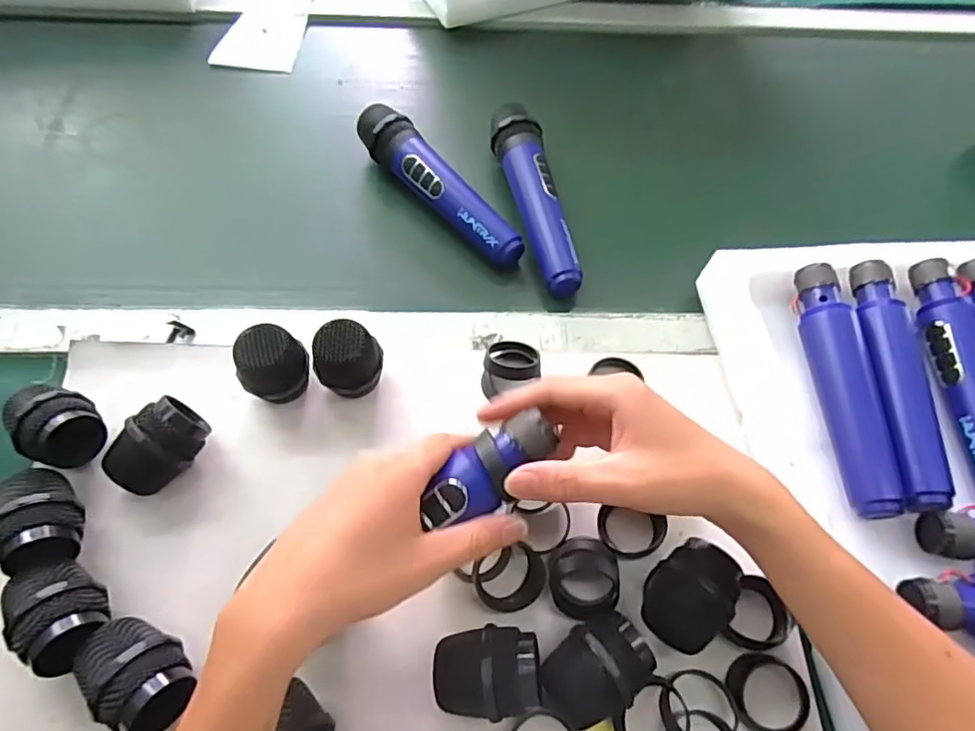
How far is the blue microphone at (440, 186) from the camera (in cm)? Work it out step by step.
Edge pixels: (364, 110), (515, 269)
Real size across the line of sight ≈ 19.7 cm
Size in the image = √((515 − 364)² + (269 − 110)²) = 219 px
Focal length ≈ 580 px
Depth = focal length × real size ÷ size in the image = 580 × 19.7 ÷ 219 = 52.2 cm
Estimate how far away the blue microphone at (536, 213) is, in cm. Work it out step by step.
Edge pixels: (507, 103), (564, 300)
Real size across the line of sight ≈ 18.3 cm
Size in the image = √((564 − 507)² + (300 − 103)²) = 205 px
Depth = focal length × real size ÷ size in the image = 580 × 18.3 ÷ 205 = 51.8 cm
